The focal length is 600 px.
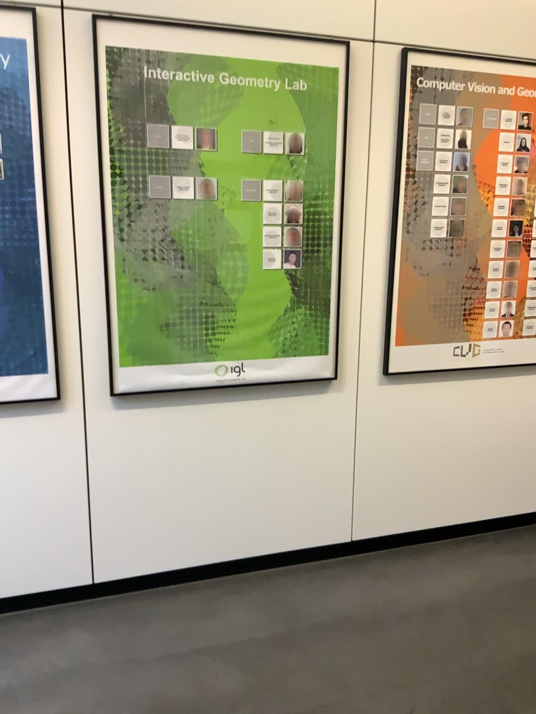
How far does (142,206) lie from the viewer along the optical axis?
211cm

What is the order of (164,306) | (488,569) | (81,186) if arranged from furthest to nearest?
(488,569) > (164,306) > (81,186)

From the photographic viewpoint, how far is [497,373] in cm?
274

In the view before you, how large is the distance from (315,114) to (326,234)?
1.46ft

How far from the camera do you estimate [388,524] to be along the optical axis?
2754 mm

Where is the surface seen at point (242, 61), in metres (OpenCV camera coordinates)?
(-0.08, -1.02, 2.11)

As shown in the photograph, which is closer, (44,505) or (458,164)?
(44,505)

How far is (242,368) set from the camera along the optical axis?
2.35 m

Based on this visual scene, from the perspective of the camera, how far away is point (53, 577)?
2312 millimetres

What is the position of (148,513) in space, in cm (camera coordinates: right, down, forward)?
(-47, 65, 238)

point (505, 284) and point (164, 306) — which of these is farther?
point (505, 284)

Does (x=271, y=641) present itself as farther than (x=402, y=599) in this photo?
No

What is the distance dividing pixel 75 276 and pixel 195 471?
2.94ft

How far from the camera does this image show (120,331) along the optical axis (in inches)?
85.5

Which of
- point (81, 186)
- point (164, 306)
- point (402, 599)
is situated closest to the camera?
point (81, 186)

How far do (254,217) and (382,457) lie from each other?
3.94 feet

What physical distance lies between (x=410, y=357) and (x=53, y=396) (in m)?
1.46

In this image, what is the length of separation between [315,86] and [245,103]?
0.91 ft

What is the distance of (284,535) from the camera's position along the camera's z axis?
2.59 metres

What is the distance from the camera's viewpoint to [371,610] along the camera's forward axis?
2.30 m

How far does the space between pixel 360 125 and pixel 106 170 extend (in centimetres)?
98

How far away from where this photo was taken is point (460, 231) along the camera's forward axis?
8.26 feet

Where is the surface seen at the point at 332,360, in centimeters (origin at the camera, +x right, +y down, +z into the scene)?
(27, 4, 246)
